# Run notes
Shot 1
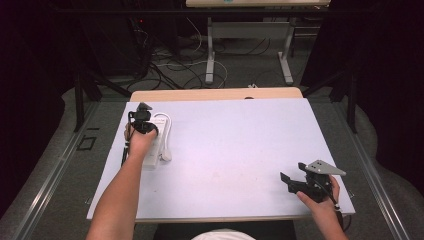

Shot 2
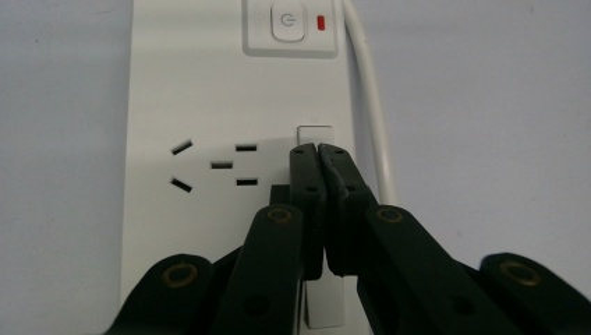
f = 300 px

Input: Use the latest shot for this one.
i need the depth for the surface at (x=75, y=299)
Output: approx. 0.12 m
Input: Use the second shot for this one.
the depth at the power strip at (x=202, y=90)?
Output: approx. 0.11 m
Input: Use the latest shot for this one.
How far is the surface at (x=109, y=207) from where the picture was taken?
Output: approx. 0.13 m
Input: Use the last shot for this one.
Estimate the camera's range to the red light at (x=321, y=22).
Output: approx. 0.12 m
